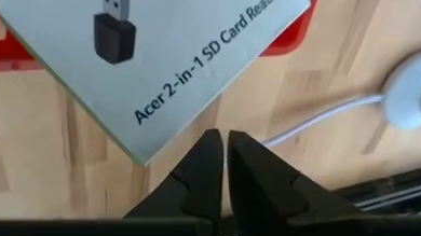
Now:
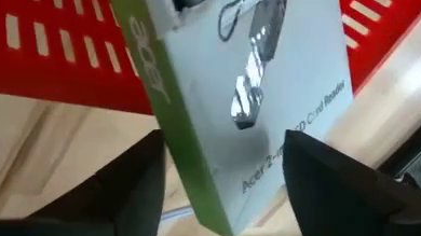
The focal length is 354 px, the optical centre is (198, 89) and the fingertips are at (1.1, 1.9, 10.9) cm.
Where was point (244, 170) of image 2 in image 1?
[136, 103]
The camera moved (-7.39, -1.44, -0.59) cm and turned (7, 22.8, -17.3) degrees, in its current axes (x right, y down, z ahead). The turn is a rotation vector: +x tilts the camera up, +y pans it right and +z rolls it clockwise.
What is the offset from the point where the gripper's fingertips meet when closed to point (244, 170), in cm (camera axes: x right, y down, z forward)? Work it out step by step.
Same point in image 1: (136, 103)
Lens distortion: small
With the camera's turn undone = (136, 103) rotated by (-7, -22.8, 17.3) degrees = (-38, 106)
Parallax in x = -38 − 244 = -282 px
Pixels from centre = -38 − 198 = -236 px
Depth = (focal length × move right − pixels from centre × move ahead) / parallax = (354 × (-7.39) − (-236) × (-0.59)) / (-282) = (-2616.06 − 139.24) / (-282) = -2755.3 / (-282) = 9.8 cm
Right of the camera = (x − centre x) × depth / focal length = (244 − 198) × 9.8 / 354 = 1.3 cm
Down from the camera = (y − centre y) × depth / focal length = (170 − 89) × 9.8 / 354 = 2.2 cm
Offset = (right, down, depth) − fingertips = (1.3, 2.2, 9.8) − (1.1, 1.9, 10.9) = (0.2, 0.3, -1.1) cm
If I closed now, would that point be between the fingertips? yes
